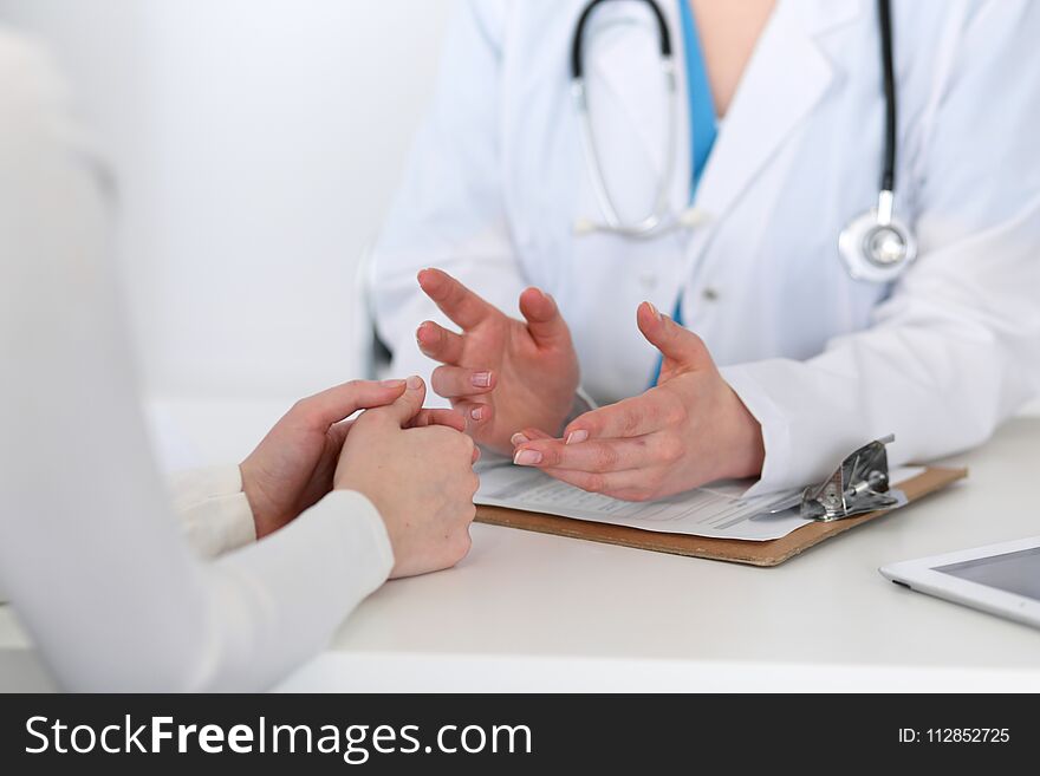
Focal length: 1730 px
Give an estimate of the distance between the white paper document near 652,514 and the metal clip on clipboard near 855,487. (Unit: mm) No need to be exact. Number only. 113
